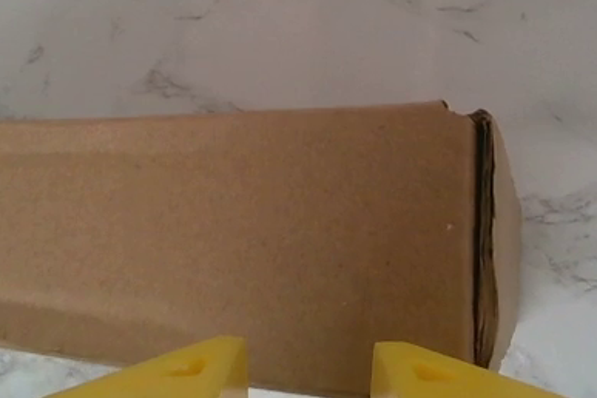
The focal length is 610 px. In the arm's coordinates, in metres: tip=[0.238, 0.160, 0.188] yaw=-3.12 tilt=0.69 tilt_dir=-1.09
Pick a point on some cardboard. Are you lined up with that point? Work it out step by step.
Cardboard: at (323, 233)
Going straight down, the gripper lands at: (347, 349)
Error right in the picture: about -0.005 m
Error up in the picture: about 0.021 m
Picture right, in the arm's axes = (cos(yaw), sin(yaw)) = (cos(-3.12), sin(-3.12)) = (-1.000, -0.022)
Picture up, in the arm's axes = (-sin(yaw), cos(yaw)) = (0.022, -1.000)
Move = error right * picture right + error up * picture up = -0.005 * (-1.000, -0.022) + 0.021 * (0.022, -1.000) = (0.005, -0.021) m
Target = tip + move = (0.238, 0.160) + (0.005, -0.021) = (0.243, 0.139) m
Length of the move = sqrt(0.005^2 + (-0.021)^2) = 0.022 m
Lined up (within 0.02 m)? 0.022 >= 0.02, so no
